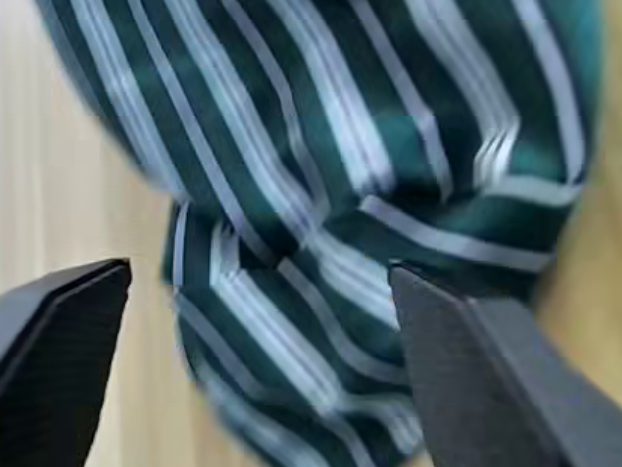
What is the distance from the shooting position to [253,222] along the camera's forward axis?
0.192m

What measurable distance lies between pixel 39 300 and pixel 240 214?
0.132 m

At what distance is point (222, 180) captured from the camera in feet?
0.659

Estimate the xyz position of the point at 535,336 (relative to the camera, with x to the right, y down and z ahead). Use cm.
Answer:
(3.0, 1.4, 6.7)

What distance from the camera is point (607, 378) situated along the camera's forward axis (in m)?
0.126

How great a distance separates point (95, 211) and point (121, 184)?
0.142ft

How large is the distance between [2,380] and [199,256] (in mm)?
159

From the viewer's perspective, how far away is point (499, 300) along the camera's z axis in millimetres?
72

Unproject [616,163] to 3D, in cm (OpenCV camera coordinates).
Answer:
(7.6, -1.8, 12.6)

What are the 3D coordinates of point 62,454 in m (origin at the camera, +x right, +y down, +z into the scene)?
(-0.039, 0.034, 0.068)

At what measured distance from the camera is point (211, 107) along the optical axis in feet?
0.655

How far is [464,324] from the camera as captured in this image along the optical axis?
0.069 metres

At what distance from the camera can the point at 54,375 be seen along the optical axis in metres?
0.064

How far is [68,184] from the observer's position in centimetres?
34.8

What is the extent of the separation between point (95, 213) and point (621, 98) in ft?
0.988

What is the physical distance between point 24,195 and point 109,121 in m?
0.280

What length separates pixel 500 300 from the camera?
0.236 feet

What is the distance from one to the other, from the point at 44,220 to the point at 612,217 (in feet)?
1.336
